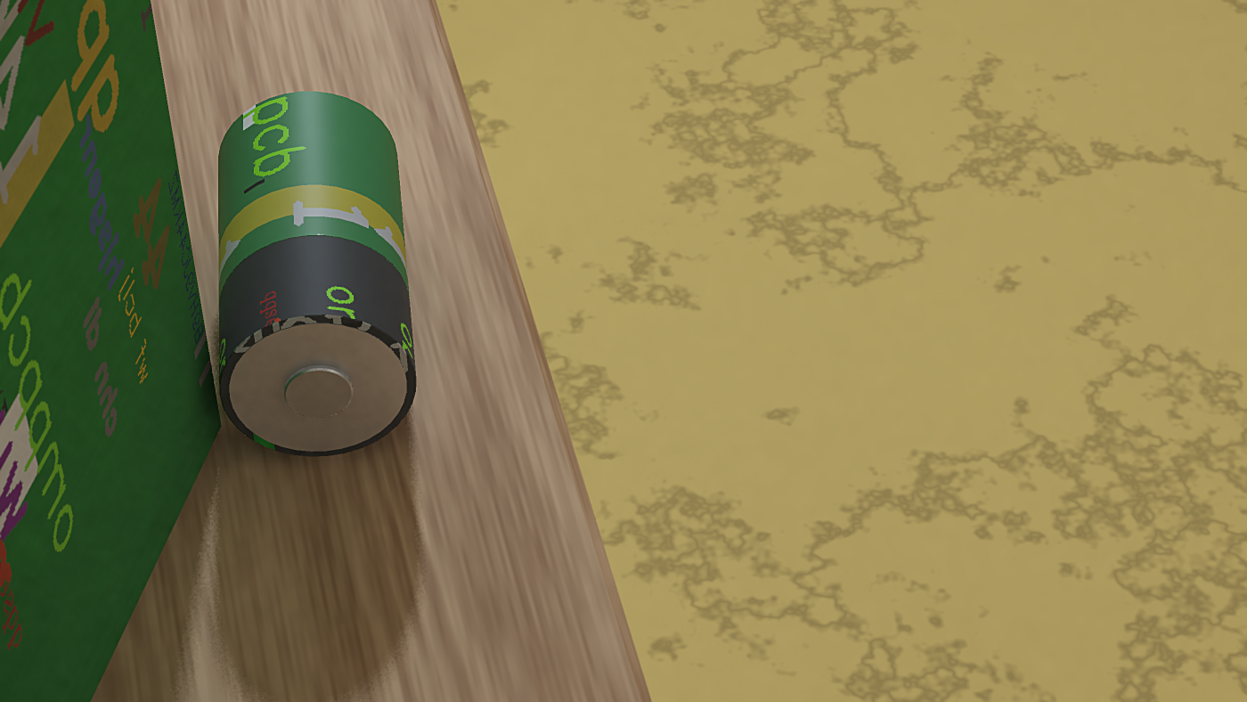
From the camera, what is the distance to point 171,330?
42.8 cm

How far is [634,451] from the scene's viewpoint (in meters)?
1.537

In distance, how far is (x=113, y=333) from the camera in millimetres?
403

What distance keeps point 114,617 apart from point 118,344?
46 mm

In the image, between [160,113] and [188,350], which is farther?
[188,350]

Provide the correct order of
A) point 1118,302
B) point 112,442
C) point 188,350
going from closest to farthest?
point 112,442, point 188,350, point 1118,302

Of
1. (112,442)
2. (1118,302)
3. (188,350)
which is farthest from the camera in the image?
(1118,302)

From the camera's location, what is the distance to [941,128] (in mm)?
1752

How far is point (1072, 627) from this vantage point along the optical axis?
1435mm

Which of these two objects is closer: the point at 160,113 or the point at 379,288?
the point at 160,113

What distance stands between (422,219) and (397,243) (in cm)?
4.0

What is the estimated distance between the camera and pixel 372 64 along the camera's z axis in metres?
0.537

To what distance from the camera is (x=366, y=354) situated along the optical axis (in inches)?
17.32

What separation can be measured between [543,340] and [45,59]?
1.245m

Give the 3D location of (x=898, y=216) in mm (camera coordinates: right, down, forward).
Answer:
(175, -86, 1687)

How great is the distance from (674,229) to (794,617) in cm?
33.2

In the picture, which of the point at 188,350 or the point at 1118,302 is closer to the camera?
the point at 188,350

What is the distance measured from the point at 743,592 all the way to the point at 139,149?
3.529 ft

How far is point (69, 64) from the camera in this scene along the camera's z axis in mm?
371

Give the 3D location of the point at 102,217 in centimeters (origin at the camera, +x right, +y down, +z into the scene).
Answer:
(-7.7, -2.0, 39.2)

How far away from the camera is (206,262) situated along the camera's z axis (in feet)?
1.618

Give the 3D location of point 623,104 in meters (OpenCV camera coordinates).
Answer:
(0.000, -0.165, 1.775)

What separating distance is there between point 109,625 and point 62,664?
18mm
